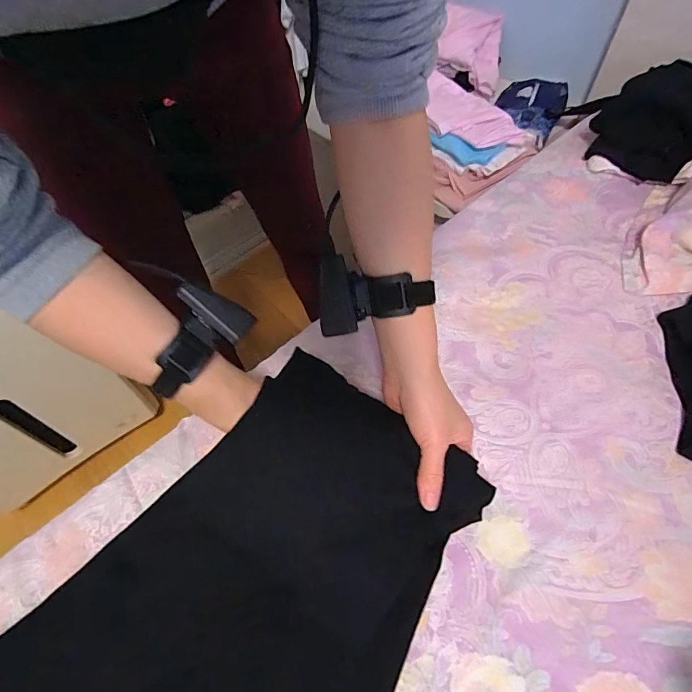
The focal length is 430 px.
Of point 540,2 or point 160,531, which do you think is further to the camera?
point 540,2

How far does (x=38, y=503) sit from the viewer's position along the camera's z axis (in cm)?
93.5

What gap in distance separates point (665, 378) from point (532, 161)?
39.0cm

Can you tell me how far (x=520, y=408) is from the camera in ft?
1.476

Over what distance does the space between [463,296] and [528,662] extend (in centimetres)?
36.6

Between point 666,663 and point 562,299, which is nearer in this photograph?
point 666,663

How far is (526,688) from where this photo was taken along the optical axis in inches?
12.88

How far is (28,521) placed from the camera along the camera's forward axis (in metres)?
0.918

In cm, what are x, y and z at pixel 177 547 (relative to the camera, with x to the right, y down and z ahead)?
(-15.1, 18.1, 38.9)

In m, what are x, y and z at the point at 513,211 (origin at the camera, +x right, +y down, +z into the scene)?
(0.237, -0.190, 0.613)

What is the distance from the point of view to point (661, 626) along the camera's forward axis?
1.147 feet

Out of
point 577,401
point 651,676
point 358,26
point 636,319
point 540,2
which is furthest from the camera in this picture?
point 540,2

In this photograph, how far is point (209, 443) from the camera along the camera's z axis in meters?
0.451

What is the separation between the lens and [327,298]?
1.279 ft

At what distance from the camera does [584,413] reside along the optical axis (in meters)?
0.446

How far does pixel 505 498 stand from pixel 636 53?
89.5 centimetres

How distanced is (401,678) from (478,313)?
1.218 ft

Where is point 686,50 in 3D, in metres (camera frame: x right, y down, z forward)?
(0.585, -0.508, 0.744)

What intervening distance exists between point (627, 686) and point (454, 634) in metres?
0.132

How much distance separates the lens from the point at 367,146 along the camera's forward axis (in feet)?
1.106

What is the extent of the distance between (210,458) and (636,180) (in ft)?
2.242

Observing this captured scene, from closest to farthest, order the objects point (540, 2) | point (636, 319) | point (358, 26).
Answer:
point (358, 26) → point (636, 319) → point (540, 2)

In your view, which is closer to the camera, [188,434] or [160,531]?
[160,531]
